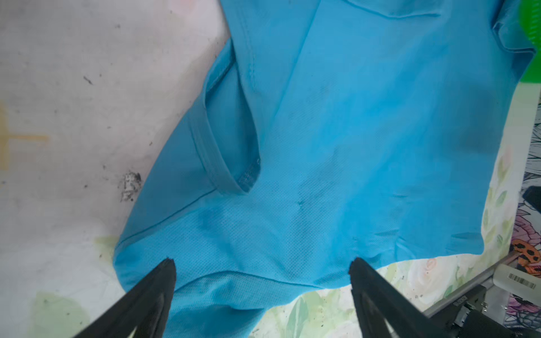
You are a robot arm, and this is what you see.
Is pixel column 479, row 312 nearer than 8 in to the camera or not?

no

How much farther from the camera is pixel column 353, row 249 than pixel column 229, row 252 (inches)? Answer in a sentence.

Pixel column 353, row 249 is 2.4 in farther back.

In this photo, does pixel column 141, row 142 lie less than 10 in from the point the shot was taken from?

yes

In this image, is pixel column 427, row 36 over 4 in away from the camera?

yes

the depth at pixel column 208, row 291 (inches)? Tell me briefly.

About 5.6 in.

How far is pixel column 225, row 33 from me, looking through this camera (inches)? Tell me briefly.

Maybe 5.2 in.

Quick check: how far is pixel column 353, row 249 from pixel column 229, row 252 (inches)? Answer in a sentence.

The distance is about 5.4 in.

